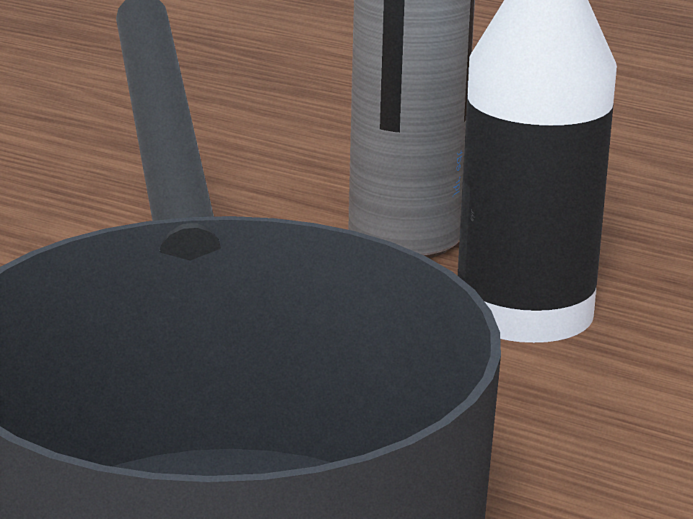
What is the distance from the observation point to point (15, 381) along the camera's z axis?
0.587 m

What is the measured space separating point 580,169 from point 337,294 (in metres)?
0.143

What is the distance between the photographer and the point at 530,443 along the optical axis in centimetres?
66.2

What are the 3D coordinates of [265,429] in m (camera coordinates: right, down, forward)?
(-0.030, 0.062, 0.643)

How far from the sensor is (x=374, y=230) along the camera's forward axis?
799mm

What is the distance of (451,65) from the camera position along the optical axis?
766 millimetres

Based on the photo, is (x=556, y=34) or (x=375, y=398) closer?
(x=375, y=398)

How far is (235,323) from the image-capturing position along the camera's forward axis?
0.626m

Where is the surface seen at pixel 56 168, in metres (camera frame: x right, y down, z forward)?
(-0.147, -0.046, 0.894)

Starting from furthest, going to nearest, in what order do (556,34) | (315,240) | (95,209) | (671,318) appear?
(95,209), (671,318), (556,34), (315,240)

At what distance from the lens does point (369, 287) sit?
604 mm

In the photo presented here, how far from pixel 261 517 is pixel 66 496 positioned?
0.053 m

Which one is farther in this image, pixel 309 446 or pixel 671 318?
pixel 671 318

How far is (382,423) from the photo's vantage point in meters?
0.620

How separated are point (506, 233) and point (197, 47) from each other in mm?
403

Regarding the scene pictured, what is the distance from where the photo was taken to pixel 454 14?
2.482 ft

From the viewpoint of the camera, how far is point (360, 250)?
601 millimetres

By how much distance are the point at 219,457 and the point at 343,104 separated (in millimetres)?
382

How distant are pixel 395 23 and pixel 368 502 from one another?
0.323m

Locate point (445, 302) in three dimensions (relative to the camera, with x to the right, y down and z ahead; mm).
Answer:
(32, 14, 578)

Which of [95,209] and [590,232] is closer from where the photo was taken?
[590,232]

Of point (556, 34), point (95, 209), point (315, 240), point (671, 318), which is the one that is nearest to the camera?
point (315, 240)

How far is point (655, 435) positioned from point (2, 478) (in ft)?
0.924
